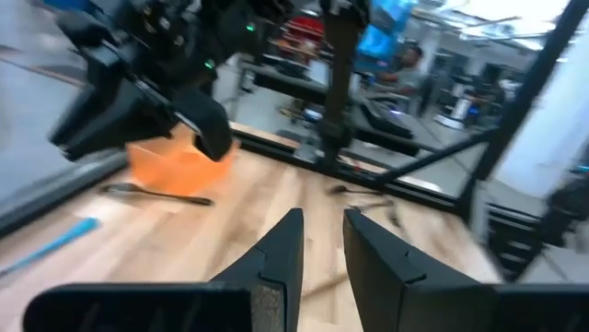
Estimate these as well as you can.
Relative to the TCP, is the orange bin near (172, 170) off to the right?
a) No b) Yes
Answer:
a
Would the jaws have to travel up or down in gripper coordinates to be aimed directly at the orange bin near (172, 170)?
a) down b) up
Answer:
a
